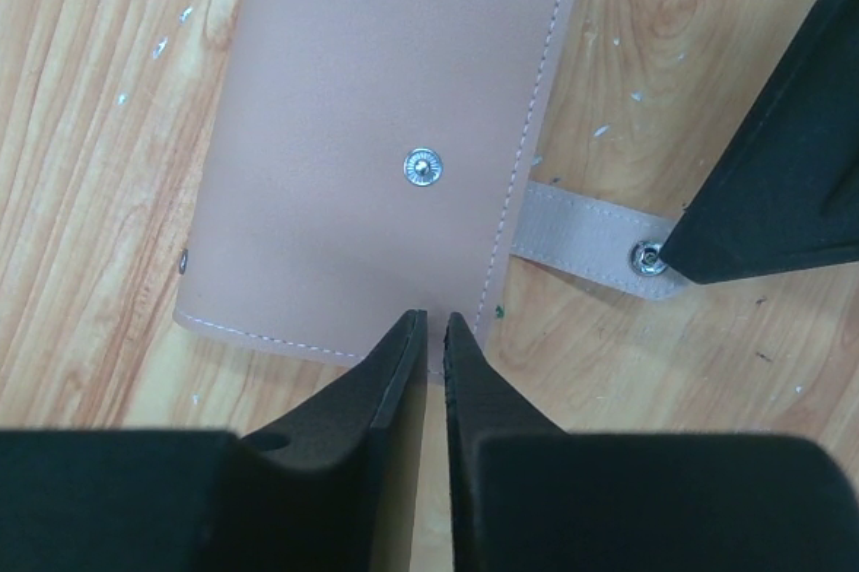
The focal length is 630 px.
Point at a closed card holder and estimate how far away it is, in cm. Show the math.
Location: (369, 161)
Endpoints: (218, 108), (526, 181)
Apparent size = √((526 − 218)² + (181 − 108)²) = 317 px
True size ≈ 7.5 cm
Distance = focal length × true size ÷ apparent size = 630 × 7.5 ÷ 317 = 14.9 cm
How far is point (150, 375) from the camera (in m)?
0.174
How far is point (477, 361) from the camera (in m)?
0.111
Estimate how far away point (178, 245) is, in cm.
17.0
